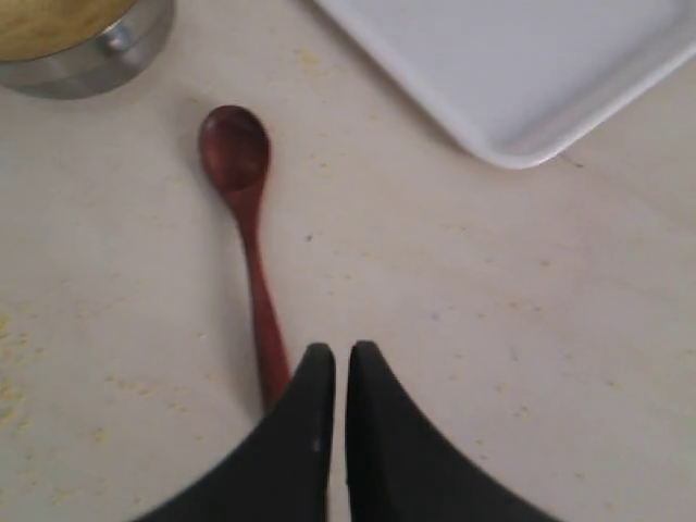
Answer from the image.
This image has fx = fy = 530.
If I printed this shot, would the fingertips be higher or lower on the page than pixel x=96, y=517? higher
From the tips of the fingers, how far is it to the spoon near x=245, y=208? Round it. 7 in
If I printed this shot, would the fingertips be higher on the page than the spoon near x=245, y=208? no
